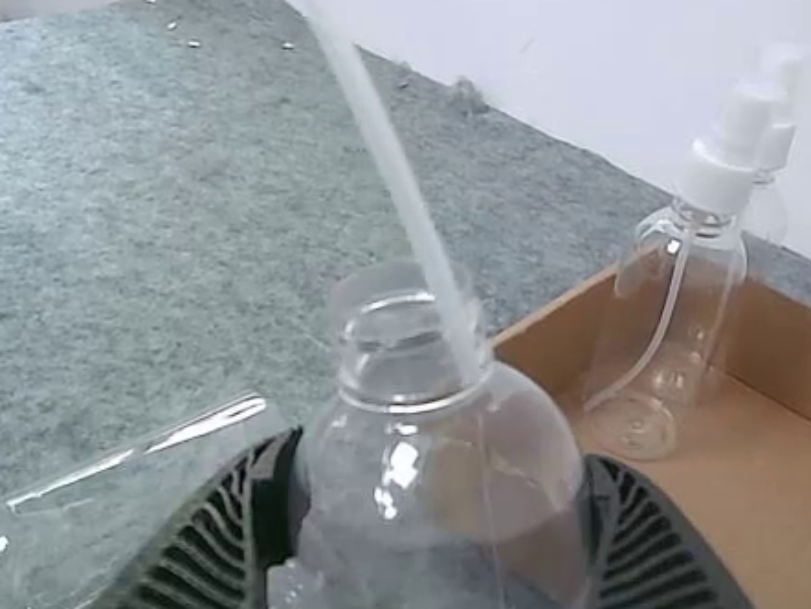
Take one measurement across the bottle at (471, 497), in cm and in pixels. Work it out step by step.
Actual size ≈ 3.7 cm
Opposite edges: (311, 501), (581, 495)
Size in the image = sqrt((581 - 311)^2 + (501 - 495)^2) = 270 px
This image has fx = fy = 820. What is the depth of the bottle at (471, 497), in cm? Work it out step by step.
Distance = focal length * actual size / size in the image = 820 * 3.7 / 270 = 11.2 cm
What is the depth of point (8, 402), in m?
0.310
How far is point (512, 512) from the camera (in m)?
0.108
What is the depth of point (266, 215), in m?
0.435
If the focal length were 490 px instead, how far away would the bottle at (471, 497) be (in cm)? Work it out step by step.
Distance = focal length * actual size / size in the image = 490 * 3.7 / 270 = 6.7 cm
